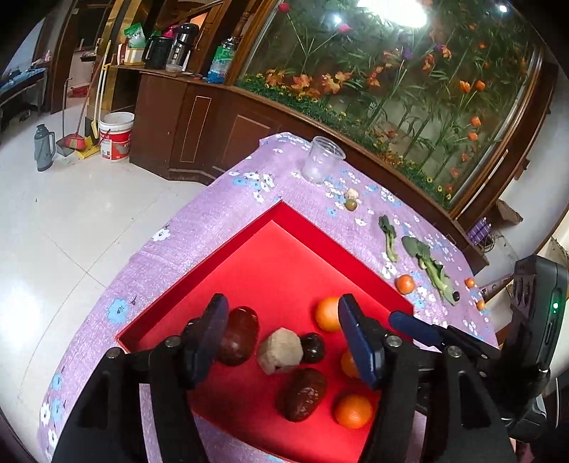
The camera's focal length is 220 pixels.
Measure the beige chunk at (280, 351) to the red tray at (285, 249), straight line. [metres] 0.135
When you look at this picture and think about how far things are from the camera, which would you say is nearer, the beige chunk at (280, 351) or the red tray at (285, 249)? beige chunk
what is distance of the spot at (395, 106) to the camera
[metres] 1.028
